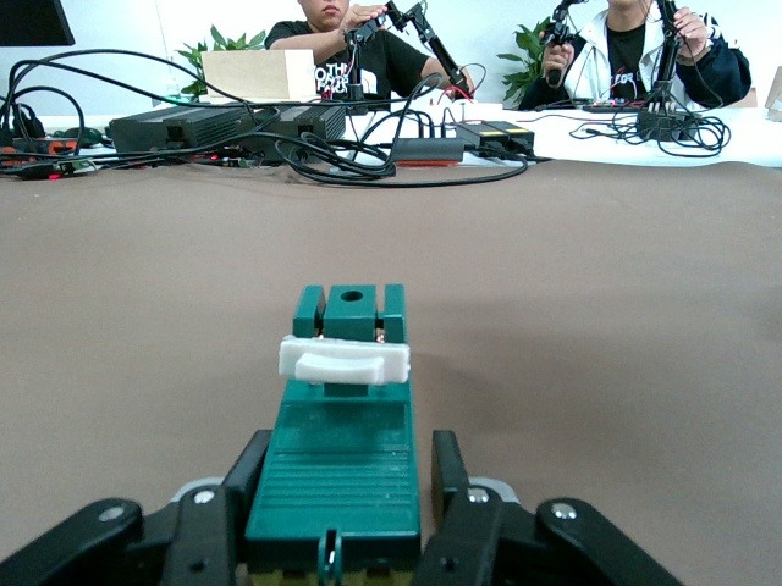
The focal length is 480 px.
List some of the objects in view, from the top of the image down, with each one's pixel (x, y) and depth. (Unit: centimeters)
- cardboard box: [247, 75], 103.4 cm
- black power supply box: [328, 122], 64.5 cm
- black power supply box: [174, 127], 63.4 cm

